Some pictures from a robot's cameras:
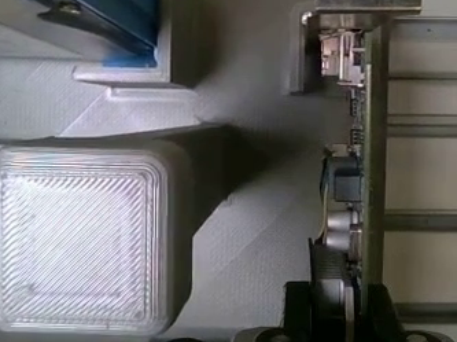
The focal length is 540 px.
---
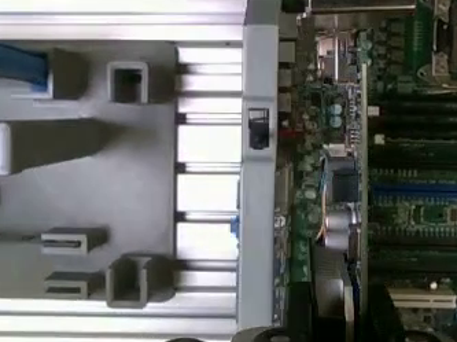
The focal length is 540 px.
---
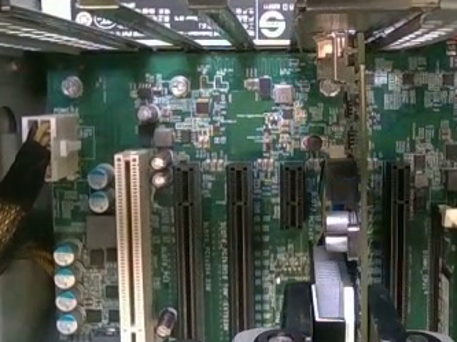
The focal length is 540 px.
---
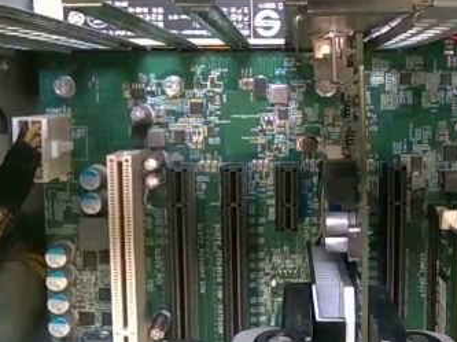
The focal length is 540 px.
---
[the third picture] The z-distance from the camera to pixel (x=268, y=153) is 21.3 cm.
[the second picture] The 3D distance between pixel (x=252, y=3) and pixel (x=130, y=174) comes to 21.6 cm.
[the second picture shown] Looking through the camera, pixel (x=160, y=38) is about 43.2 cm away.
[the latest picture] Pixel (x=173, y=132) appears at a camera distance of 21.2 cm.
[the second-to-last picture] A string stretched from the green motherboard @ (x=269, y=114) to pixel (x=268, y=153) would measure 1.5 cm.
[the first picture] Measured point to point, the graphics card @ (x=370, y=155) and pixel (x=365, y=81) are 1.9 cm apart.
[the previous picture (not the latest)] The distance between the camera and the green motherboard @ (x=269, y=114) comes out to 21.0 cm.
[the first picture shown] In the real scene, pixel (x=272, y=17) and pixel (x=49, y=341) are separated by 15.9 cm, point to point.
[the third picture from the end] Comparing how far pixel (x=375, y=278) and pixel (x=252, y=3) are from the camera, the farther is pixel (x=375, y=278).
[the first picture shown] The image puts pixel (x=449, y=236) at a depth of 21.5 cm.
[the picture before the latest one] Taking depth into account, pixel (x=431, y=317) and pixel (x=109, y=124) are 15.0 cm apart.
